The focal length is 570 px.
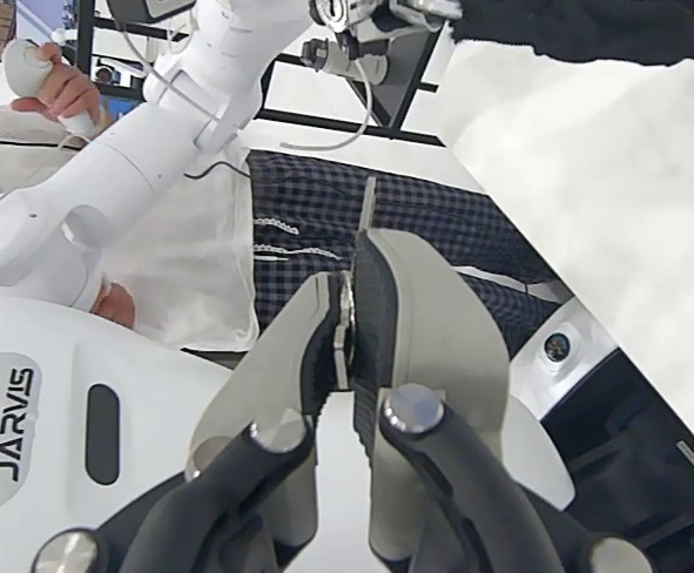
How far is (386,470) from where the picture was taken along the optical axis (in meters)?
0.09

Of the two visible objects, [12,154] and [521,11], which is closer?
[521,11]

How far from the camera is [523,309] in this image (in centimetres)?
112.4

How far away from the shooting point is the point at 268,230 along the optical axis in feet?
3.01

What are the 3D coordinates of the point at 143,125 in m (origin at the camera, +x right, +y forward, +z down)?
(-0.197, 0.529, -0.153)

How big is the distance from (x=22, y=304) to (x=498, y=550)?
0.41 metres

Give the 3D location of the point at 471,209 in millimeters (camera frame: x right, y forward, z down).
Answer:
(235, 1098, -152)

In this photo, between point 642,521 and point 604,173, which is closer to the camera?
point 604,173

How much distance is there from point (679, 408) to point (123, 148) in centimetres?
56.4

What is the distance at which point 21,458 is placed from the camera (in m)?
0.31

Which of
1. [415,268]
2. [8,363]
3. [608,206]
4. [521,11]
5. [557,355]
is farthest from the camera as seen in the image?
[557,355]

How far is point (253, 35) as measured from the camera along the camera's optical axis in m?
0.44

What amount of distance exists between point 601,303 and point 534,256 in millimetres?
671

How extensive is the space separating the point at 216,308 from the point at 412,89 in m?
0.69

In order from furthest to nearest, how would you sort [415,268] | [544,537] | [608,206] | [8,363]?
[608,206]
[8,363]
[415,268]
[544,537]

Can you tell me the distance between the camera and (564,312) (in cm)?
92.6

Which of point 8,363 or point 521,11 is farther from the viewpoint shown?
point 8,363

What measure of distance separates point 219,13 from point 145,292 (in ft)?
1.68

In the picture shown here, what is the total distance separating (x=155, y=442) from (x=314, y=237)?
63.1 centimetres

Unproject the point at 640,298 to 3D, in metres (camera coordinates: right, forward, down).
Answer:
(0.278, 0.527, 0.012)

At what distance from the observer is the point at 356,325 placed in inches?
4.71

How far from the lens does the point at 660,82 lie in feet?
1.65

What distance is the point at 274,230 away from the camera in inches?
36.29
